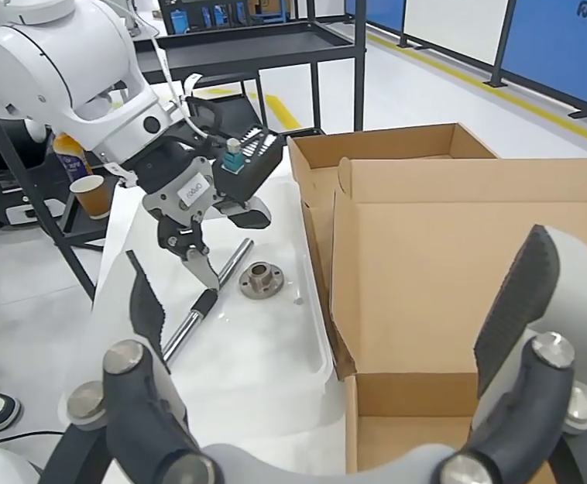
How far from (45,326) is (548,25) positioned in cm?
260.6

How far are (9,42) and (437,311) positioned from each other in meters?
0.385

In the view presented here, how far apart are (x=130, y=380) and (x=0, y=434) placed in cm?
125.8

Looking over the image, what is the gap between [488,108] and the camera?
204.9 centimetres

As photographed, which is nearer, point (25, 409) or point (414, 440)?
point (414, 440)

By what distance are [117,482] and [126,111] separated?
29.7 cm

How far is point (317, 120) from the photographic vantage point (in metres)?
1.236

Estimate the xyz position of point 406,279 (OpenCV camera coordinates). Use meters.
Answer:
(0.105, 0.038, 0.353)

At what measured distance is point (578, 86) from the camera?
1.741 meters

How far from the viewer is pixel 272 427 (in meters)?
0.344

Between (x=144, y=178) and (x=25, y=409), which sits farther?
(x=25, y=409)

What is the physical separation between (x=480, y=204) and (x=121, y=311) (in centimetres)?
40.1

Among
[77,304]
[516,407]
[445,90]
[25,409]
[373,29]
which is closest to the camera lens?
[516,407]

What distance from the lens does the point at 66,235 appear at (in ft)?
3.418

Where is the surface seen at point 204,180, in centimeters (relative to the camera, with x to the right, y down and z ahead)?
(-9.4, -6.4, 40.3)

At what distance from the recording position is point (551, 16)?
66.57 inches

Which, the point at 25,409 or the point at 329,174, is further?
the point at 25,409

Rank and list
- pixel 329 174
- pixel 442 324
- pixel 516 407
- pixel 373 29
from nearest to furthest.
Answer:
pixel 516 407, pixel 442 324, pixel 329 174, pixel 373 29

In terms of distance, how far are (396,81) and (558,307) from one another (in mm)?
2673

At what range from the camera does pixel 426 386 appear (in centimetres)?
30.3

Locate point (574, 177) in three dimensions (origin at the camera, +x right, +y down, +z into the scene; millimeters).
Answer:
(334, -73, 400)

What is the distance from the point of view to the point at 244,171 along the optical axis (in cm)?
31.6

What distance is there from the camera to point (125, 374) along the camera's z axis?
83 millimetres
